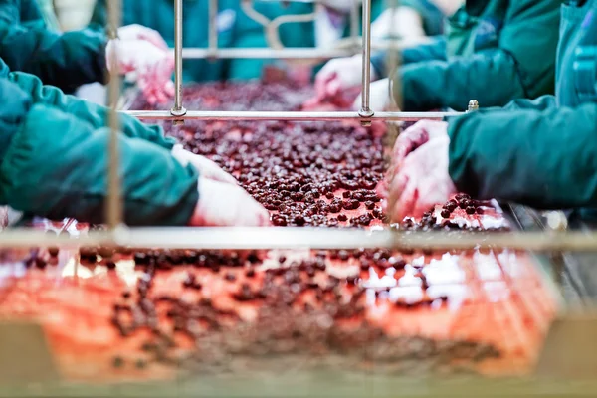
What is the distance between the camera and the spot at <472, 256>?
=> 1938 millimetres
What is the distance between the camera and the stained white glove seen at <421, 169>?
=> 1974 millimetres
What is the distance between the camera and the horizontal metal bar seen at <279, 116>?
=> 2070 millimetres
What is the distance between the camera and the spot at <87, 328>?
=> 1709 millimetres
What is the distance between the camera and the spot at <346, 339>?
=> 1671 millimetres
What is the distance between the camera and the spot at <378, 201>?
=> 2233 millimetres
